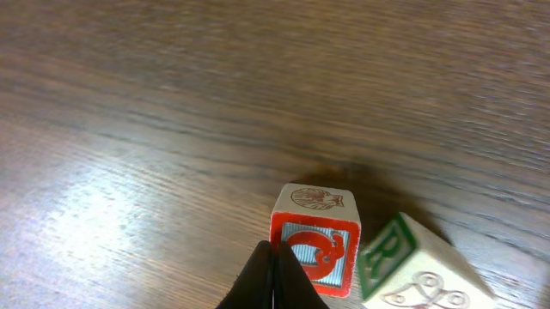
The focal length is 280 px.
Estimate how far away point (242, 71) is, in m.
0.12
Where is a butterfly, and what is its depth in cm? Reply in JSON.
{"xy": [423, 294], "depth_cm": 9.1}
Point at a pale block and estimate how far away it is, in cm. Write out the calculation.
Location: (315, 222)
Opposite edges: (270, 233), (357, 245)
Apparent size = √((357 − 270)² + (245 − 233)²) = 88 px
Actual size ≈ 2.9 cm
Distance = focal length × actual size / apparent size = 280 × 2.9 / 88 = 9.2 cm
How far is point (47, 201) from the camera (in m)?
0.15
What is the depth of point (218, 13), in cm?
11.3
